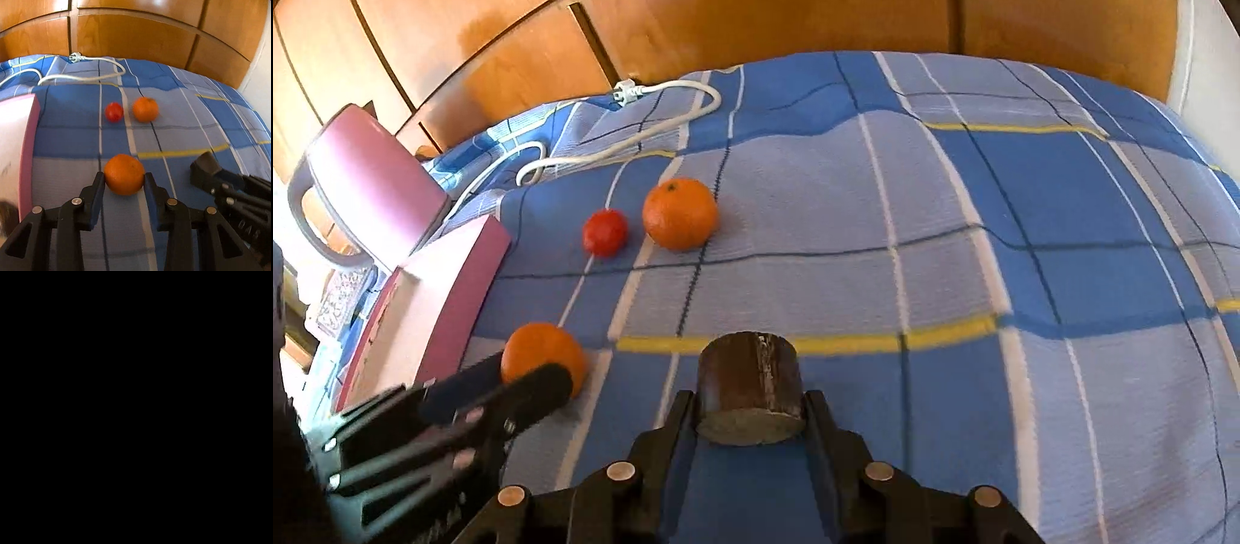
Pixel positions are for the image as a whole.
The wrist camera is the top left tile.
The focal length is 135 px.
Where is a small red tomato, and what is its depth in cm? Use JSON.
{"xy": [114, 112], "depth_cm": 17.2}
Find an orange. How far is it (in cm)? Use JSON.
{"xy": [124, 174], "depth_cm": 10.4}
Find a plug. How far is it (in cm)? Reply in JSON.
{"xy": [75, 57], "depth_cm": 30.1}
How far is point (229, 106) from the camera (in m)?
0.278
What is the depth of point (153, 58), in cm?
35.4
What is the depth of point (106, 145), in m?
0.161
